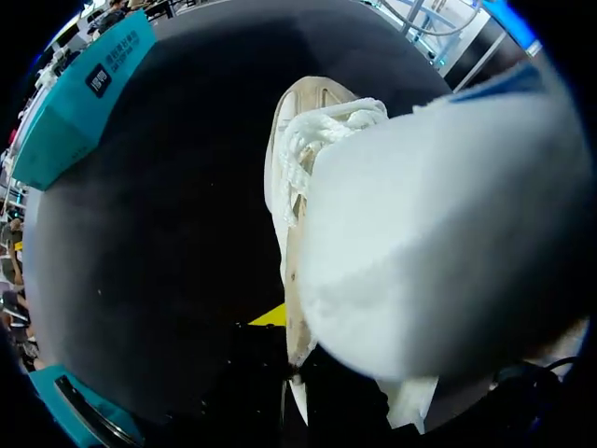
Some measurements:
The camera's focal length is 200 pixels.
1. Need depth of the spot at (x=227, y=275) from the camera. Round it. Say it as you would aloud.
six inches
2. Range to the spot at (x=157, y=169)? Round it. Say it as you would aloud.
seven inches
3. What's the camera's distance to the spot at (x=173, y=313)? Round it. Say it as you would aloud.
six inches
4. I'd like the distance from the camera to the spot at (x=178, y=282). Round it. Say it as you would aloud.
six inches
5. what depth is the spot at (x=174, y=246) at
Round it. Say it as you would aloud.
six inches
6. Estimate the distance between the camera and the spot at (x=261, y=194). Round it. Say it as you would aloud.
seven inches
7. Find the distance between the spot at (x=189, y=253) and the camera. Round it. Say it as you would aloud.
six inches
